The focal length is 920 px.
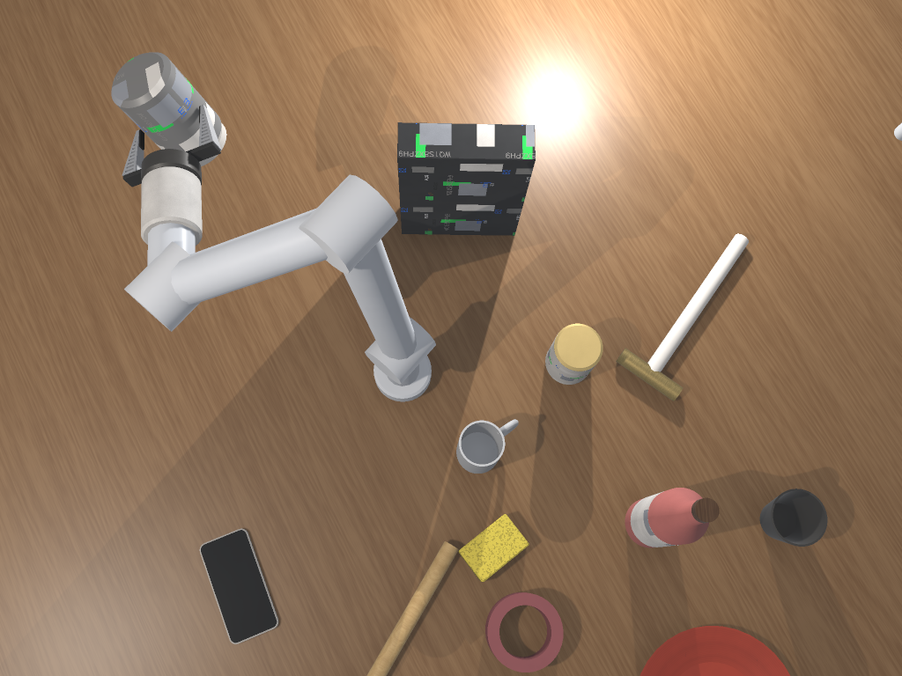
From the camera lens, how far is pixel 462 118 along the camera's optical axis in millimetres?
1592

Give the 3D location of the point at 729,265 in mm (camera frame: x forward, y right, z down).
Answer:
(1515, 458, -119)

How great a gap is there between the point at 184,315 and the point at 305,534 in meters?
0.505

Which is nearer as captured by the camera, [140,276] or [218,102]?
[140,276]

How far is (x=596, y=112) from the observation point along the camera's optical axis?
160.3 centimetres

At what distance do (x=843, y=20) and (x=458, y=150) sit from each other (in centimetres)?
86.7

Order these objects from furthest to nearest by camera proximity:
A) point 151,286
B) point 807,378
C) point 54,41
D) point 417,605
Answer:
point 54,41
point 807,378
point 417,605
point 151,286

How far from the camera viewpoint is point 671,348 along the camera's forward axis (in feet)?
4.843

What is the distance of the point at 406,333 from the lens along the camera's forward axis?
1207mm

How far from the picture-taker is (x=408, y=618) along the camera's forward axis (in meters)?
1.361

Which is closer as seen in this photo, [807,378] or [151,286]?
[151,286]

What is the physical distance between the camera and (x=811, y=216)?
1.566 meters

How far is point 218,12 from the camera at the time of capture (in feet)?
5.342

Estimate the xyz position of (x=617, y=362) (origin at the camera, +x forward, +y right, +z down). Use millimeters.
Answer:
(1478, 268, 39)

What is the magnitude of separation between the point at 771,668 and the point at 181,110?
3.740 ft

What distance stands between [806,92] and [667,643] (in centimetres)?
97.2

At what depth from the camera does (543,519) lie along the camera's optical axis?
4.682 feet
